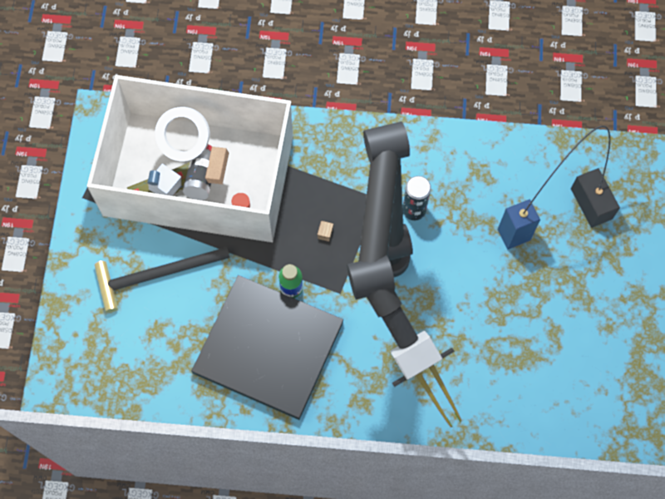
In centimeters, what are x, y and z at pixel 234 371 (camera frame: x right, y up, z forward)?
(-20.3, -25.3, 232.5)

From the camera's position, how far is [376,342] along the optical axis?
93.47 inches

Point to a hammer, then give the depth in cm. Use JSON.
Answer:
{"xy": [150, 274], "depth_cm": 239.7}

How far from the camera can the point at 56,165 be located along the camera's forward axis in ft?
10.456

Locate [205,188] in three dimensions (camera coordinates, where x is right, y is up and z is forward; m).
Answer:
(-0.269, 0.129, 2.373)

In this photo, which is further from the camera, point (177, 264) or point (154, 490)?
point (154, 490)

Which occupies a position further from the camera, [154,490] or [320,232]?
[154,490]

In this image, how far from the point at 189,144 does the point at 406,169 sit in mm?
491

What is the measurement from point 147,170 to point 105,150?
14.4 centimetres

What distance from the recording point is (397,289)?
95.00 inches

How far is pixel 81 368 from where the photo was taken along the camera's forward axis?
2.354 meters

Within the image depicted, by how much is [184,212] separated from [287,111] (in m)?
0.305

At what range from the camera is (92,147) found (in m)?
2.523

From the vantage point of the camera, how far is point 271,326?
2357 millimetres

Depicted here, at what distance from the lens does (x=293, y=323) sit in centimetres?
235.9

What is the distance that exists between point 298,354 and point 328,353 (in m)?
0.066

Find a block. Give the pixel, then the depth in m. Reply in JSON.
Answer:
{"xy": [166, 182], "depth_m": 2.388}

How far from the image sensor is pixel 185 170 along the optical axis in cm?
244.9
